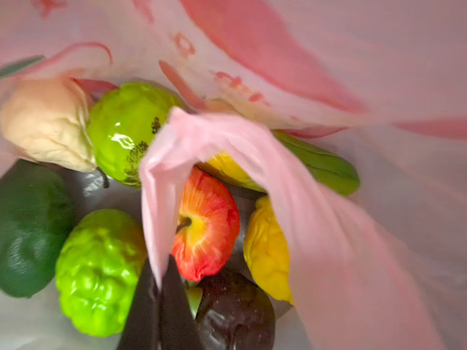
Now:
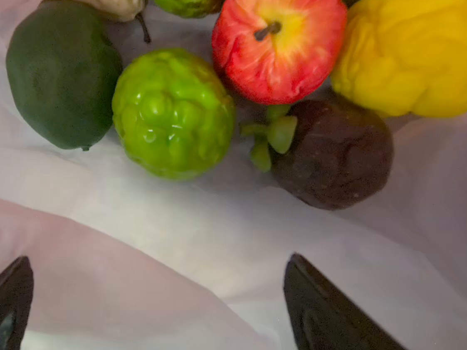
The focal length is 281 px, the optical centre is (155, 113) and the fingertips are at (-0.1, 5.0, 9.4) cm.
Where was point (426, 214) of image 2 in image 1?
out of view
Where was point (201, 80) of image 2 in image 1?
[127, 259]
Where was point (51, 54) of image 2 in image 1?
[12, 226]
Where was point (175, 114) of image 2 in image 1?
[101, 288]
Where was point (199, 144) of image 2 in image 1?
[119, 314]
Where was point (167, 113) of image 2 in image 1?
[95, 288]
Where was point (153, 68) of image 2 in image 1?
[90, 246]
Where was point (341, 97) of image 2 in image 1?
[243, 276]
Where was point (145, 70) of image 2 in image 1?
[84, 245]
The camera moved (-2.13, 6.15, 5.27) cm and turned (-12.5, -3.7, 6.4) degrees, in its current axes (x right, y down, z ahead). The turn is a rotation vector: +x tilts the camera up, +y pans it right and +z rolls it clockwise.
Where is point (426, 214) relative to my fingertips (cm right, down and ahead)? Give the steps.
In image 1: out of view, so can't triangulate
Depth by eye ≈ 17.8 cm
Right of the camera ≈ 17.3 cm
Down from the camera ≈ 6.1 cm
Offset = (right, down, depth) - fingertips = (17.3, 6.1, 17.8) - (-0.1, 5.0, 9.4) = (17.4, 1.1, 8.4) cm
Would the fingertips close on that exact spot? no
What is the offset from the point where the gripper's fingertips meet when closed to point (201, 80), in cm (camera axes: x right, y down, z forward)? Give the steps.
In image 1: (127, 259)
Lens distortion: small, but non-square pixels can throw off triangulation
Depth by eye ≈ 13.6 cm
Right of the camera = (x - centre x) * depth / focal length = (201 - 155) * 13.6 / 281 = 2.2 cm
Down from the camera = (y - centre y) * depth / focal length = (80 - 113) * 13.6 / 281 = -1.6 cm
Offset = (right, down, depth) - fingertips = (2.2, -1.6, 13.6) - (-0.1, 5.0, 9.4) = (2.3, -6.6, 4.2) cm
Would the fingertips close on that exact spot? no
